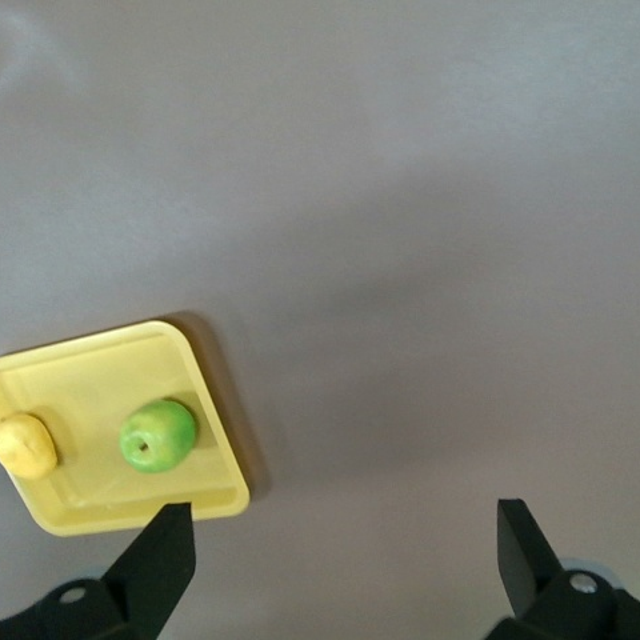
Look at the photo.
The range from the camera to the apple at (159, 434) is 57.5 centimeters.
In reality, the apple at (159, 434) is 8.6 centimeters wide.
